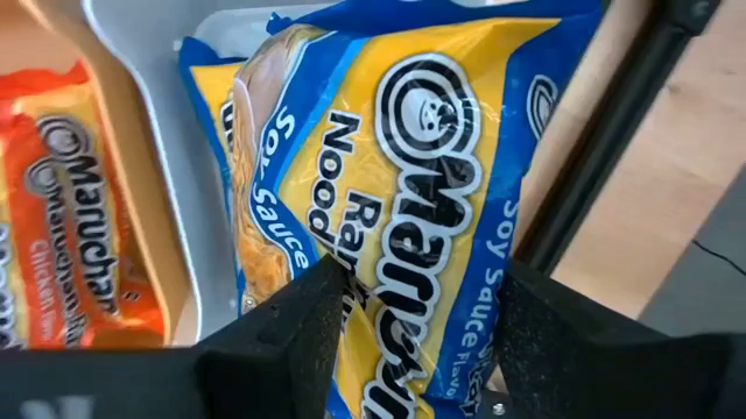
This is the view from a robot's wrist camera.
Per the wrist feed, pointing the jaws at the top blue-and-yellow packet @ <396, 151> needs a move up.
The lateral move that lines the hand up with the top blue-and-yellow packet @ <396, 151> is 0.5 cm to the left.
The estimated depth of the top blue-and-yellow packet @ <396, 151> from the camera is 8.7 cm.
